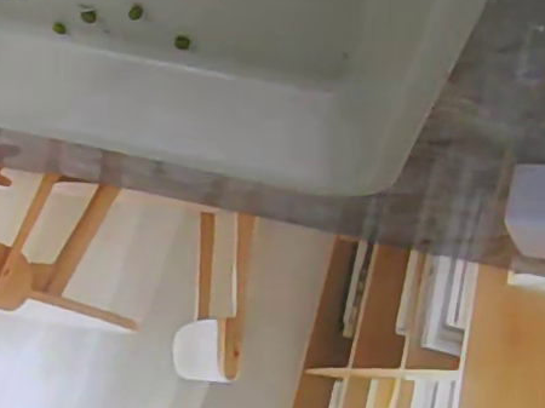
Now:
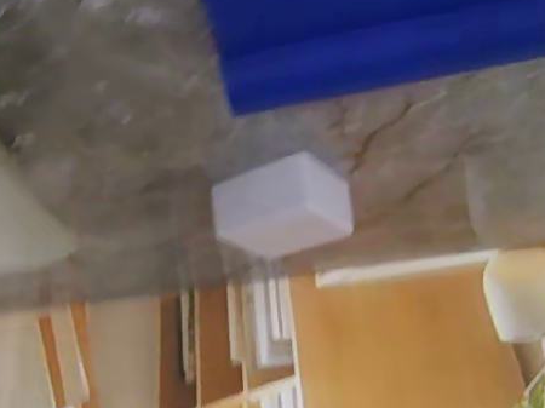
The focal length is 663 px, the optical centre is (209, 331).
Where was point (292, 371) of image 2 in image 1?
[456, 363]
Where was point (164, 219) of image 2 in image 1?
[430, 174]
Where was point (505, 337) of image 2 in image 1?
out of view
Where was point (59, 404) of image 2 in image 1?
[202, 312]
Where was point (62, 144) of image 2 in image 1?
hidden
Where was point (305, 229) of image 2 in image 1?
out of view
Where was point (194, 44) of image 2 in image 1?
out of view
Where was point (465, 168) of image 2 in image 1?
out of view
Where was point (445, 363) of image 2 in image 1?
out of view
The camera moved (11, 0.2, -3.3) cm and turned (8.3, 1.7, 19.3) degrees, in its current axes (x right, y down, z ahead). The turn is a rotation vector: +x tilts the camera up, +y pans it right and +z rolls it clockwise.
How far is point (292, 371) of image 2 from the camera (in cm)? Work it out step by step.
Match in image 1: (456, 363)
Lens distortion: small
Without the rotation = (456, 363) rotated by (-8.3, -1.7, -19.3) degrees = (449, 377)
Shift in x = 449 − 292 = 157 px
Pixels from centre = 449 − 209 = 240 px
Depth = (focal length × move right − pixels from centre × move ahead) ÷ shift = (663 × 11 − 240 × (-3.3)) ÷ 157 = (7293 − (-792)) ÷ 157 = 8085 ÷ 157 = 51.5 cm
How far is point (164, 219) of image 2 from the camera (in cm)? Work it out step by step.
Match in image 1: (430, 174)
Lens distortion: small
Without the rotation = (430, 174) rotated by (-8.3, -1.7, -19.3) degrees = (356, 214)
Shift in x = 356 − 164 = 192 px
Pixels from centre = 356 − 209 = 147 px
Depth = (focal length × move right − pixels from centre × move ahead) ÷ shift = (663 × 11 − 147 × (-3.3)) ÷ 192 = (7293 − (-485.1)) ÷ 192 = 7778.1 ÷ 192 = 40.5 cm
